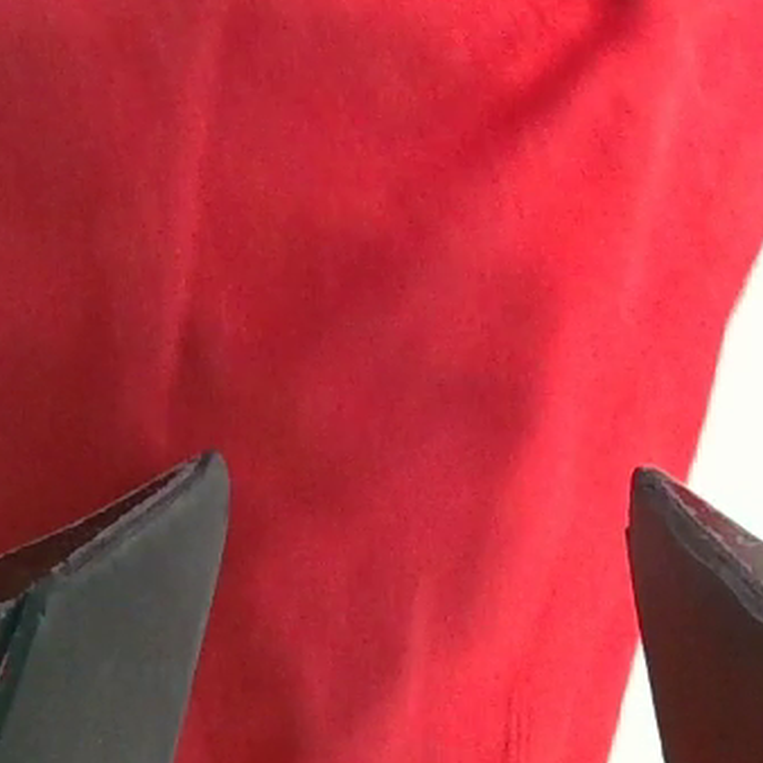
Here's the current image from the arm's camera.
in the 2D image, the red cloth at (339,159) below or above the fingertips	Above.
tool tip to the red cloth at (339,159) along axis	0.050 m.
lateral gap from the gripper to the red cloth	0.016 m to the left.
